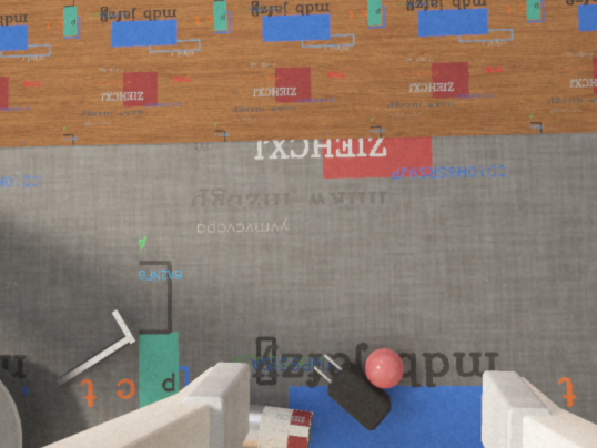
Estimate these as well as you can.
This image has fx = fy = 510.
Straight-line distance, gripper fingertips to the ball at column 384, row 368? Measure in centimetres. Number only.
27.1
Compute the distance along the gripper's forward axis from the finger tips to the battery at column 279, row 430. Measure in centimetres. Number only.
25.7
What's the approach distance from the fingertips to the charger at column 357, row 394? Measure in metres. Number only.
0.262
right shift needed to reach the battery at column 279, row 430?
No
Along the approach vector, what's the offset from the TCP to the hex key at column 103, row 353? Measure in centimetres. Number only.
28.3
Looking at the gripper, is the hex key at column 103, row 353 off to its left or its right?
left
